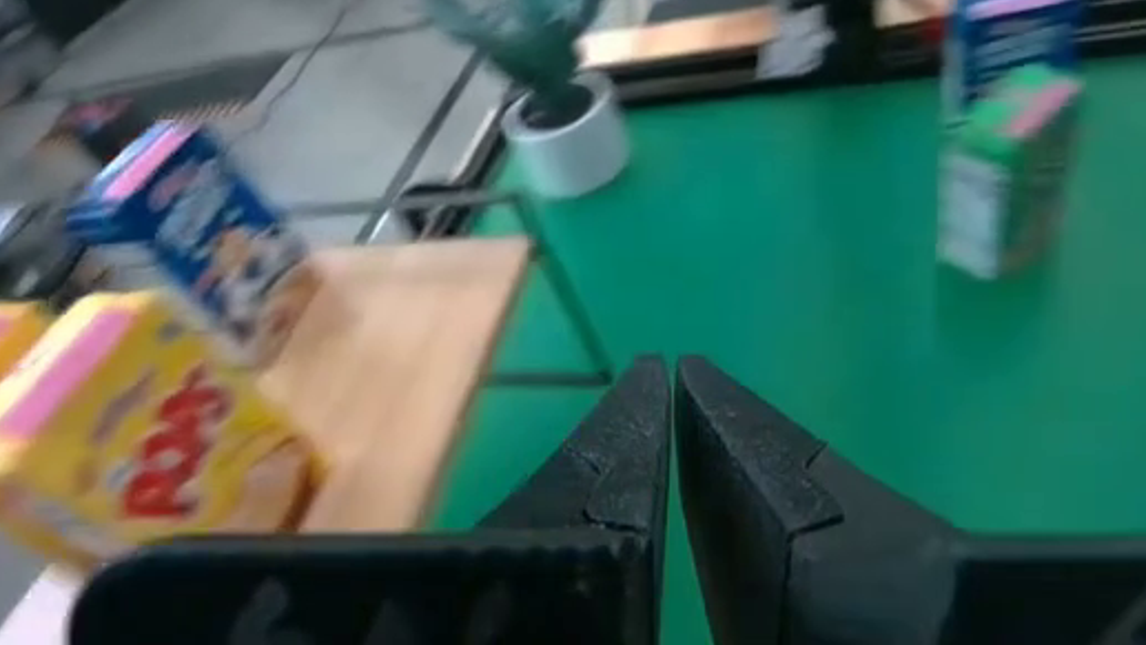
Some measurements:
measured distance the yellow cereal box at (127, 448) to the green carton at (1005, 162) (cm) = 43.8
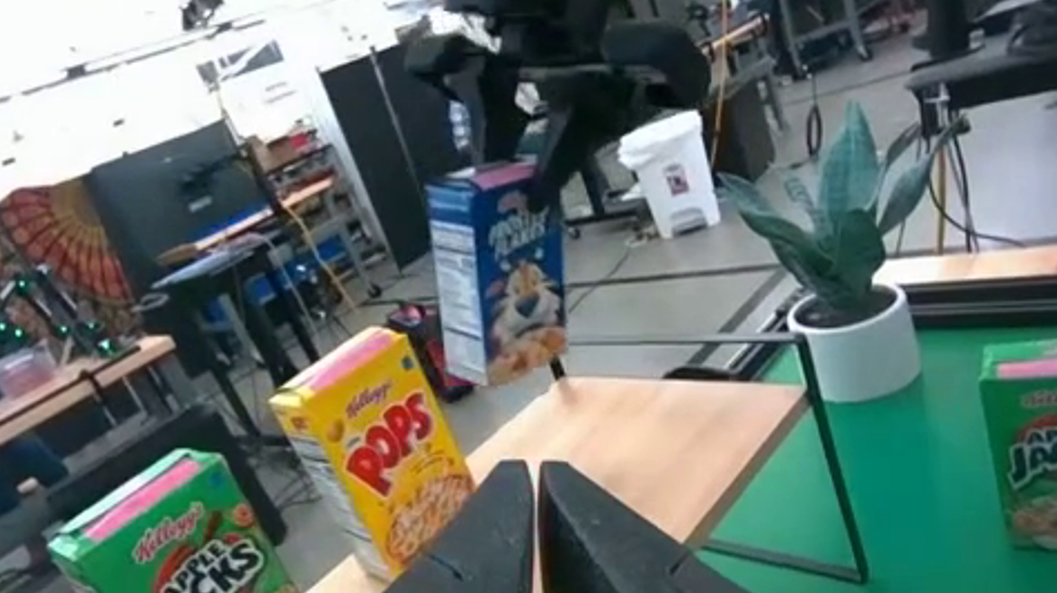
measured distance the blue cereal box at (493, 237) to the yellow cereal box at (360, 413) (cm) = 12.7
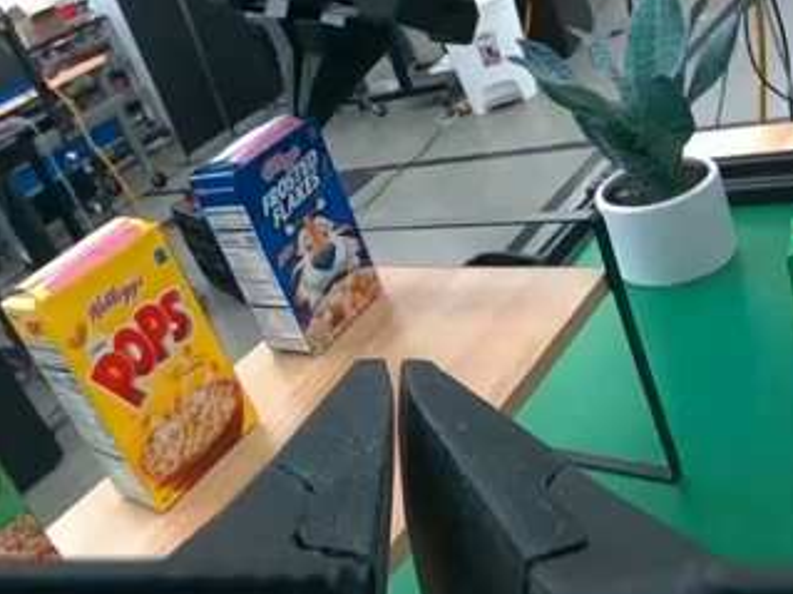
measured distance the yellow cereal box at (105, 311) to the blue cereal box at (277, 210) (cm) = 12.0
